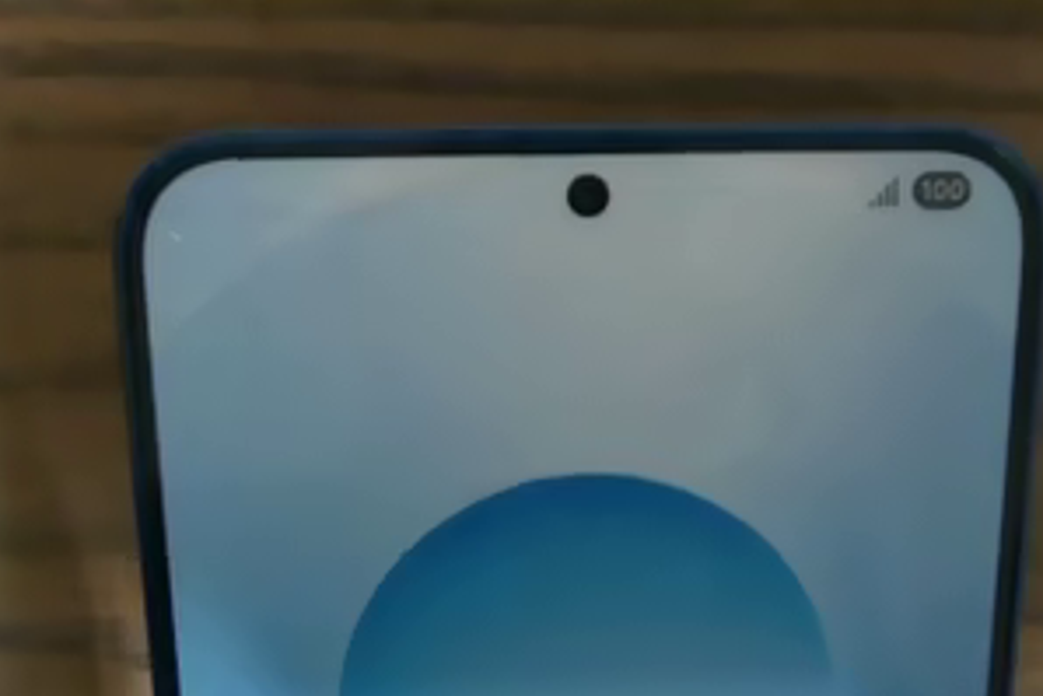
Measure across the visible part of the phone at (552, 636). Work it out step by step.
True size ≈ 7.5 cm
Endpoints: (152, 636), (1013, 636)
Size in the image = 1013 - 152 = 861 px
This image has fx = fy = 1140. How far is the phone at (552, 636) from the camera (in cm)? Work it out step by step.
Distance = focal length × true size / size in the image = 1140 × 7.5 / 861 = 9.9 cm
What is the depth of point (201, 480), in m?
0.10
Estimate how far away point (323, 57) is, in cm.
9.5
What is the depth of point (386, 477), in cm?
9.5
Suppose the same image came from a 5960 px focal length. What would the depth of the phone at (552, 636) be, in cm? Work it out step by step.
Distance = focal length × true size / size in the image = 5960 × 7.5 / 861 = 51.9 cm
